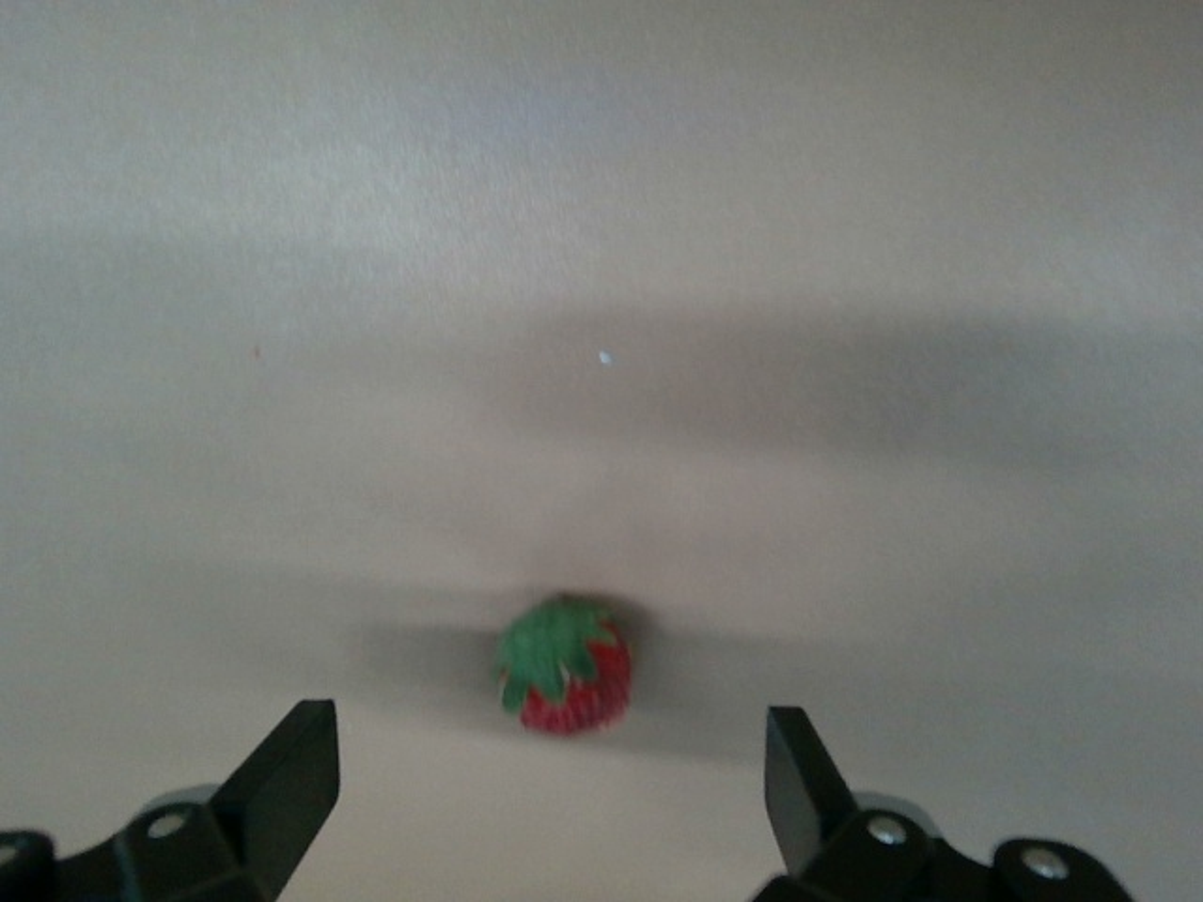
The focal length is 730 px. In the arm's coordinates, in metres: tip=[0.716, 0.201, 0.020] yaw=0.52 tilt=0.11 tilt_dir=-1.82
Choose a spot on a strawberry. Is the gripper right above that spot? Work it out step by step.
Strawberry: at (561, 656)
Spot straight below the gripper: (558, 718)
Gap right in the picture ≈ 0.001 m
Gap up in the picture ≈ 0.016 m
Picture right, in the arm's axes = (cos(yaw), sin(yaw)) = (cos(0.52), sin(0.52)) = (0.868, 0.497)
Picture up, in the arm's axes = (-sin(yaw), cos(yaw)) = (-0.497, 0.868)
Move = gap right · picture right + gap up · picture up = 0.001 · (0.868, 0.497) + 0.016 · (-0.497, 0.868) = (-0.007, 0.014) m
New position = tip + move = (0.716, 0.201) + (-0.007, 0.014) = (0.709, 0.215) m
Length of the move = √((-0.007)² + 0.014²) = 0.016 m
Lined up (within 0.02 m)? 0.016 < 0.02, so yes
